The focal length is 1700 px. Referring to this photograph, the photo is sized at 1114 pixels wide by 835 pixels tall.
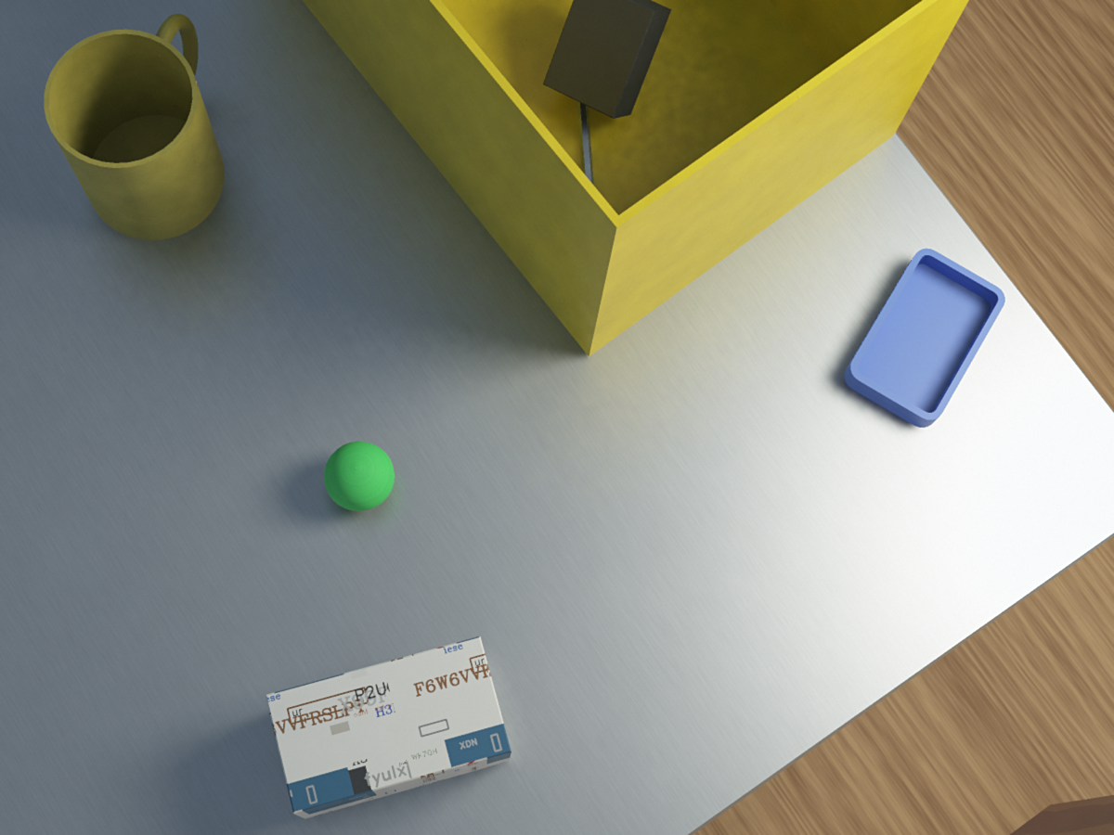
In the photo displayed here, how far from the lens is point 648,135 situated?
1133 mm

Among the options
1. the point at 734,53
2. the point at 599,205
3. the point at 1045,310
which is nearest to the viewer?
the point at 599,205

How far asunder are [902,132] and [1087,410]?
83.3 cm

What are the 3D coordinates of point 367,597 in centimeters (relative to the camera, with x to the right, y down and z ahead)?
(-11.6, 11.0, 104.4)

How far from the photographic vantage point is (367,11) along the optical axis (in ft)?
3.38

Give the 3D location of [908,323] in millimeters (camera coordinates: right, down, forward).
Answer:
(228, -61, 1105)

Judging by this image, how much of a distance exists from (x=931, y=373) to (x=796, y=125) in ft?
0.74

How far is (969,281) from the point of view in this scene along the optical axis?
110.3cm

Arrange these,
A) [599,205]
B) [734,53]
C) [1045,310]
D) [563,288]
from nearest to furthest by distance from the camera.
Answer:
[599,205], [563,288], [734,53], [1045,310]

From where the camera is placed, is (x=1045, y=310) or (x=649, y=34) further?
(x=1045, y=310)

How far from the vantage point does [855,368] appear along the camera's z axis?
3.538 ft

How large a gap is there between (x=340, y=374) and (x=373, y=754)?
255mm

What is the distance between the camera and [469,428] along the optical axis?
1.08 meters

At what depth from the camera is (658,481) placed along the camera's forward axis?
107.2cm

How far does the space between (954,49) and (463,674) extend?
1198mm

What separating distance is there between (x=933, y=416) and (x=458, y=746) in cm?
36.6

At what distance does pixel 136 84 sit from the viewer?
107.6 cm

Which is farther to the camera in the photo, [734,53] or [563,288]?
[734,53]

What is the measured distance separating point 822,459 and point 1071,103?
3.212 ft

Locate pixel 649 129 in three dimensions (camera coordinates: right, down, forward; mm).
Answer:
(61, -192, 1134)

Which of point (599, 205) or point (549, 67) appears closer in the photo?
point (599, 205)

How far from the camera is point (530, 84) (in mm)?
1138

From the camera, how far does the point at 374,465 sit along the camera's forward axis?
1.02 m
